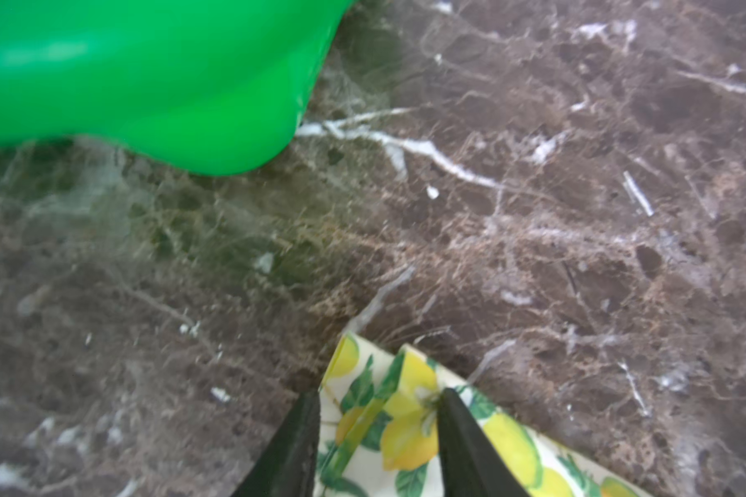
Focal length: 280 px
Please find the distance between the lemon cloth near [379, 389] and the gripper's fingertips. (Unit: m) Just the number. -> 0.006
